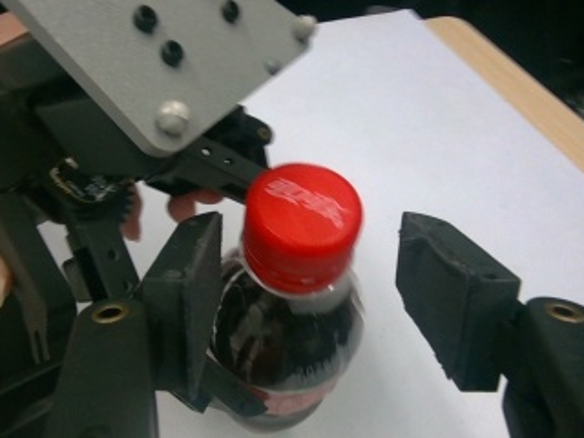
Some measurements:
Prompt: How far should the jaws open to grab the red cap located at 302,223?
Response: It measures about 2.4 centimetres.

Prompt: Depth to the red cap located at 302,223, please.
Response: Looks like 8.3 centimetres.

